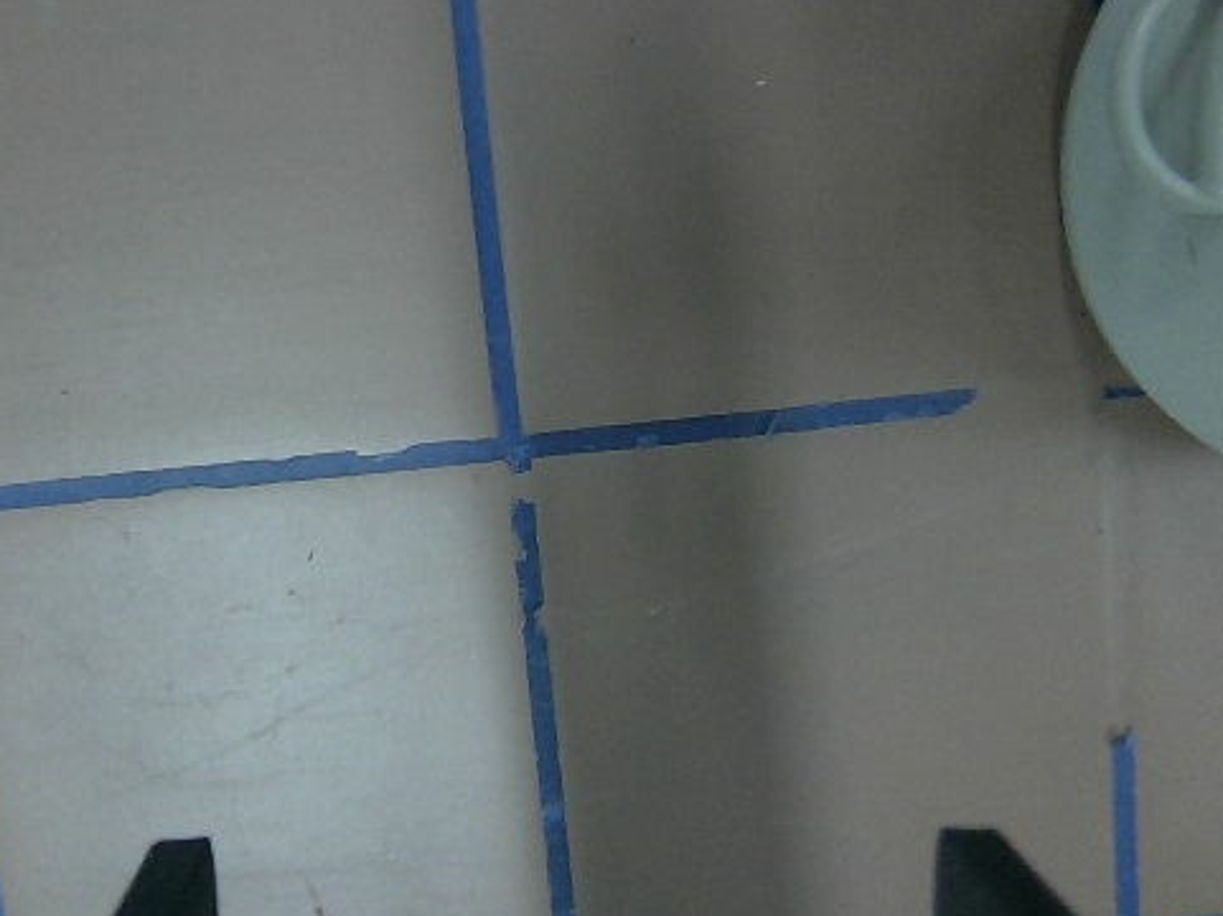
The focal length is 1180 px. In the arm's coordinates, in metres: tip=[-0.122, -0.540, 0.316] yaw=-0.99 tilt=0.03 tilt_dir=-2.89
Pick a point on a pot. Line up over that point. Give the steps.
Pot: pixel (1196, 270)
Going straight down, the gripper lands at: (512, 478)
Gap right in the picture ≈ 0.234 m
Gap up in the picture ≈ 0.081 m
Picture right, in the arm's axes = (cos(yaw), sin(yaw)) = (cos(-0.99), sin(-0.99)) = (0.549, -0.836)
Picture up, in the arm's axes = (-sin(yaw), cos(yaw)) = (0.836, 0.549)
Move = gap right × picture right + gap up × picture up = 0.234 × (0.549, -0.836) + 0.081 × (0.836, 0.549) = (0.196, -0.151) m
New position = tip + move = (-0.122, -0.540) + (0.196, -0.151) = (0.074, -0.691) m
Distance to move = √(0.196² + (-0.151)²) = 0.247 m
Lined up to begin with (within 0.02 m)? 0.247 ≥ 0.02, so no
